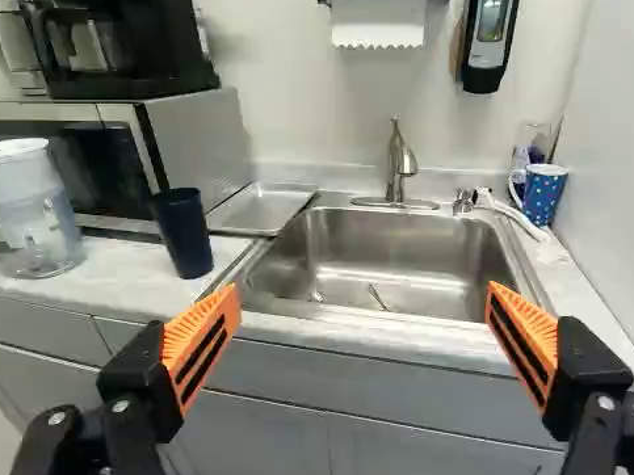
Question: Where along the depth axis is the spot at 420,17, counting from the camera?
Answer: It's about 59.1 centimetres away.

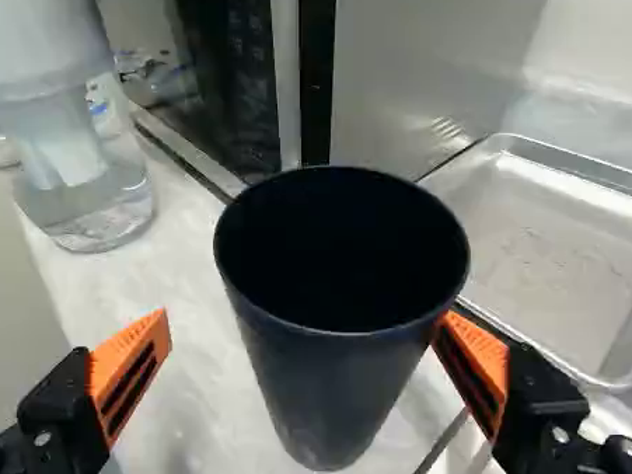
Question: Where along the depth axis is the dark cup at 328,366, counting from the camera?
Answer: It's about 10.1 centimetres away.

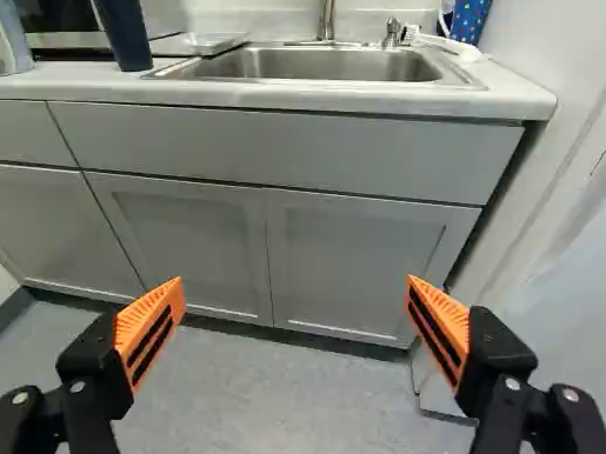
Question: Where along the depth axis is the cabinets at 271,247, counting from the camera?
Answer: It's about 71.9 centimetres away.

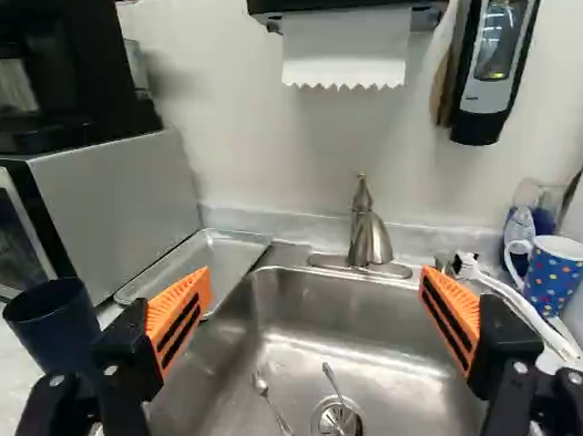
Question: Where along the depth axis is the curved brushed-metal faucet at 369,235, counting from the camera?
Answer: It's about 57.6 centimetres away.

